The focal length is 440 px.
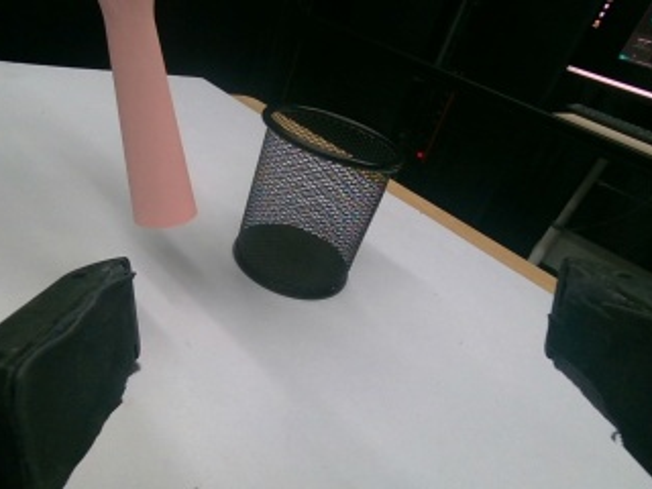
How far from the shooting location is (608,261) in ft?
4.955

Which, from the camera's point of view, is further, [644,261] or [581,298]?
[644,261]

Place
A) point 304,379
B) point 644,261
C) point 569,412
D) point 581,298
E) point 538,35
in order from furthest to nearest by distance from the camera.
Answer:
1. point 644,261
2. point 538,35
3. point 569,412
4. point 304,379
5. point 581,298

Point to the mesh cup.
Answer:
[312,204]

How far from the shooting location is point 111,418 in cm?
17.3

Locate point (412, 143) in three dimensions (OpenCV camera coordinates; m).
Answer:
(0.365, -0.429, 1.903)

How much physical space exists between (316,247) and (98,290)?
0.198 metres

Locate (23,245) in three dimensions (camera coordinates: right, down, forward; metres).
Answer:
(-0.169, 0.001, 0.238)

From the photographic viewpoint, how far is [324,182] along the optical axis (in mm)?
243

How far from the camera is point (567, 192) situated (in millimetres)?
1518

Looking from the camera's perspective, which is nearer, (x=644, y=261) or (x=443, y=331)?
(x=443, y=331)

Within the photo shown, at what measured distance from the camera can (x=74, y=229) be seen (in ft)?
0.866

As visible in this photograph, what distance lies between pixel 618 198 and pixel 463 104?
63.1 cm

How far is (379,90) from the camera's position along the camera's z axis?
1.625 m

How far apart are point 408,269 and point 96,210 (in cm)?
23.5

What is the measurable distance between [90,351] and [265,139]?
20.6 centimetres

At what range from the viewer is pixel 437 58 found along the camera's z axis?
1657mm

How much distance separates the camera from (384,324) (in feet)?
0.947
